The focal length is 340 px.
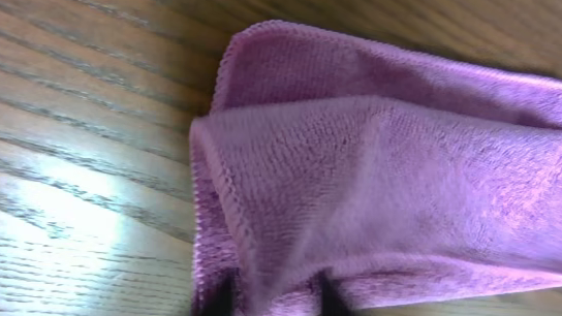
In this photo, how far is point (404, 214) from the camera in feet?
0.521

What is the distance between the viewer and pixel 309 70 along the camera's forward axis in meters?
0.131

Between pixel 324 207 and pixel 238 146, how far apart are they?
0.041 m

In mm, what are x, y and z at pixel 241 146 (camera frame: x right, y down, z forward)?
(-14, -4, 114)

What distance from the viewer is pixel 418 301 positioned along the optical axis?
18.5cm

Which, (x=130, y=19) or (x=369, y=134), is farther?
(x=369, y=134)

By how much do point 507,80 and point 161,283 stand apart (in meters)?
0.185

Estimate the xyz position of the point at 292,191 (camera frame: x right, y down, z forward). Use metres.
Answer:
(0.004, 0.011, 0.114)

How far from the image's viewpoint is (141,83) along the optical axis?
121mm

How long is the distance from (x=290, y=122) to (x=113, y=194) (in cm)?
7.5

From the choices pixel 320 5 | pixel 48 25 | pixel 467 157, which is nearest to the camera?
pixel 48 25

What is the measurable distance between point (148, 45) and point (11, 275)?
4.08 inches

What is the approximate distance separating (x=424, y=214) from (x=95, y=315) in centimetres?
15.7

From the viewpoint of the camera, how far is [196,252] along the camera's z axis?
0.451 feet

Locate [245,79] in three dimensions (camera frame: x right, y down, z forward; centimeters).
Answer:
(-1.3, -2.9, 12.6)

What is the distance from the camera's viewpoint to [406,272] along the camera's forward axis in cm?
17.2

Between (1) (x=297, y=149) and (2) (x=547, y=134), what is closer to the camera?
(1) (x=297, y=149)

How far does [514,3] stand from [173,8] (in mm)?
152

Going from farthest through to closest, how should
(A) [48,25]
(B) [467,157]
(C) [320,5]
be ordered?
1. (B) [467,157]
2. (C) [320,5]
3. (A) [48,25]

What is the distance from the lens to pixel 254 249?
0.101 m

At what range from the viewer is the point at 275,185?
11.2 centimetres

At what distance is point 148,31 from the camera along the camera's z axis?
117mm

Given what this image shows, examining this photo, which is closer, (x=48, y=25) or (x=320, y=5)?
(x=48, y=25)
